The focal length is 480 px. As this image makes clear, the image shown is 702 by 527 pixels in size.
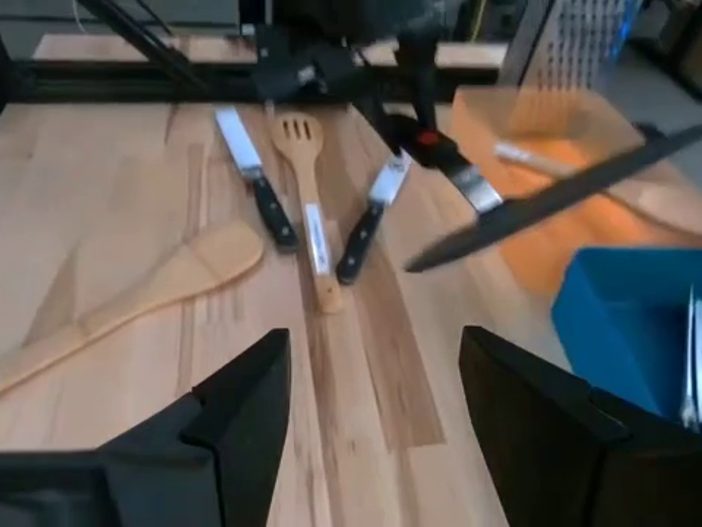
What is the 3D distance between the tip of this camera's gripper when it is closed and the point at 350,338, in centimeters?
27.9

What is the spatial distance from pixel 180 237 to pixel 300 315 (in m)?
0.141

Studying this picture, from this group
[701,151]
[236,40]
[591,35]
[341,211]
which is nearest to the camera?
[341,211]

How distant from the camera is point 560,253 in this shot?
0.482m

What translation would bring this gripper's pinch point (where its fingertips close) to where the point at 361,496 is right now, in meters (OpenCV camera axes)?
(-0.001, 0.133, 0.196)

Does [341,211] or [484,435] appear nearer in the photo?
[484,435]

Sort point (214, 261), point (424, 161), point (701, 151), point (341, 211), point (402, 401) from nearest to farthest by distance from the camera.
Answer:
point (424, 161) < point (402, 401) < point (214, 261) < point (341, 211) < point (701, 151)

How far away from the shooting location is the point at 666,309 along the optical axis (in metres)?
0.444

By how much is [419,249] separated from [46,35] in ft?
2.042

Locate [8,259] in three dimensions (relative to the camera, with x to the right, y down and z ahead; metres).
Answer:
(-0.295, -0.003, 0.397)

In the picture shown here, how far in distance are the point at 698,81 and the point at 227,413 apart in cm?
365.2

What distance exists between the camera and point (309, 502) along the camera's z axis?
299 mm

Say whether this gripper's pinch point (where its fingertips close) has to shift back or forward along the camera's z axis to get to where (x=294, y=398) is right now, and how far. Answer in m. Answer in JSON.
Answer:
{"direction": "forward", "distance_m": 0.236}

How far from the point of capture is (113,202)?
1.500ft

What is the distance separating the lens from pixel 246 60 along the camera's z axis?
2.208ft

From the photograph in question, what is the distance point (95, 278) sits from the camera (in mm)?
395

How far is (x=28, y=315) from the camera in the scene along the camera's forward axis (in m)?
0.364

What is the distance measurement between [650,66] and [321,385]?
348.6cm

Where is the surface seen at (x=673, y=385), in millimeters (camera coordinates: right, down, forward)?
(264, 100, 391)

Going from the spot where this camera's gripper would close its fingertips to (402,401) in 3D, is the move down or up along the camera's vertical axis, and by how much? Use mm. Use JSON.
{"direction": "down", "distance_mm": 85}

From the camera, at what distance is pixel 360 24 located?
0.292 meters

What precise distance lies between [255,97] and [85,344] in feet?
1.218

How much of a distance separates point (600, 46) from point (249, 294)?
490 millimetres

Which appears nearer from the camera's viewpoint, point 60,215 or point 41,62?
point 60,215

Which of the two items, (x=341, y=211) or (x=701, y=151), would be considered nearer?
(x=341, y=211)

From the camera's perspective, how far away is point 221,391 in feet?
0.240

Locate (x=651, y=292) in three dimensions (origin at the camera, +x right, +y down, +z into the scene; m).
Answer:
(0.273, 0.026, 0.434)
